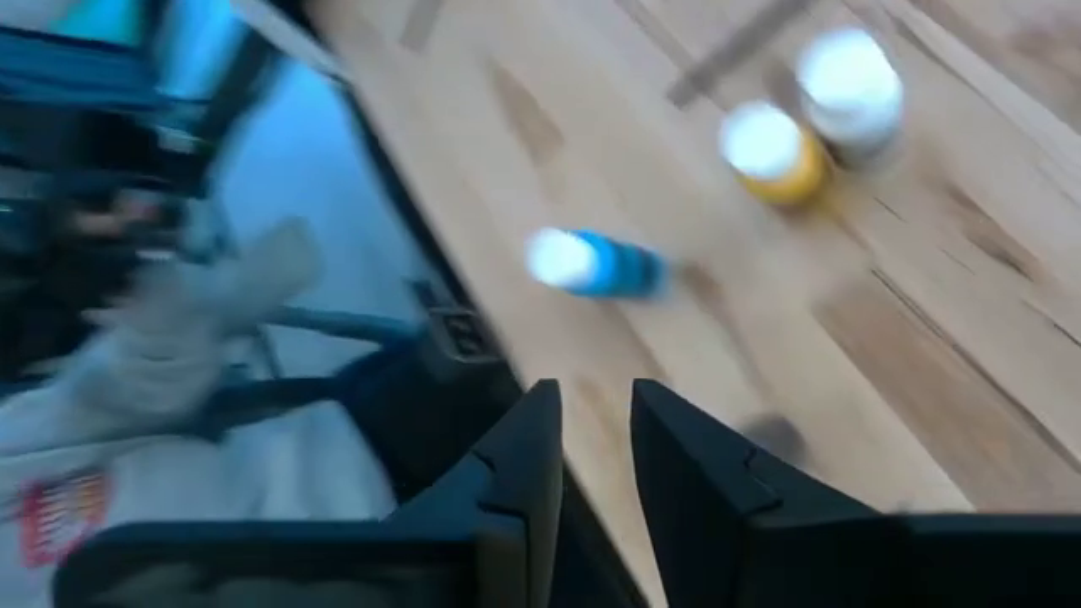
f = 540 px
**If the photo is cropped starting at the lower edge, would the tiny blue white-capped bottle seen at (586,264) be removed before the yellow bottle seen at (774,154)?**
yes

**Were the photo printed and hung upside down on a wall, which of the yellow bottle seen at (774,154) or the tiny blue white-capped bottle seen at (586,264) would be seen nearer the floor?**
the yellow bottle

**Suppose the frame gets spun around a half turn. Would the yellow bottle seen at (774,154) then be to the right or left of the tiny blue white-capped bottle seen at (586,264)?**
left

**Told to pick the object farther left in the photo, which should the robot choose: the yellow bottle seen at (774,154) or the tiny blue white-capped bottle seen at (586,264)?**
the tiny blue white-capped bottle

